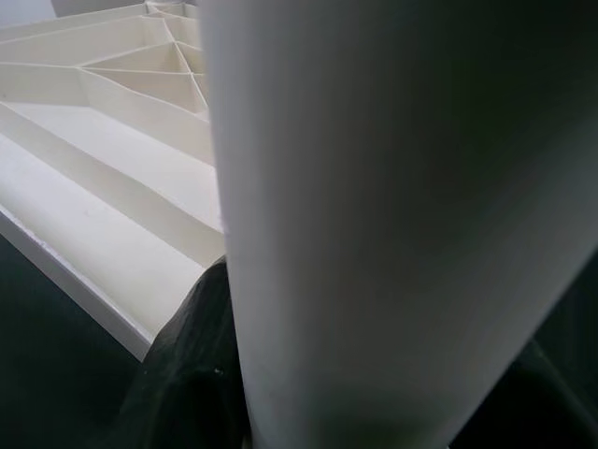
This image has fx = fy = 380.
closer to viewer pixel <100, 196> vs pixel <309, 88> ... pixel <309, 88>
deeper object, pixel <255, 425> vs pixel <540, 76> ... pixel <255, 425>
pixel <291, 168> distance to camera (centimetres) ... 5.0
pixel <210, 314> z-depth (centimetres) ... 6.2
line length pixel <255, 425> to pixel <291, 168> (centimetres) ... 4.3
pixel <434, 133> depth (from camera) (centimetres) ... 4.2
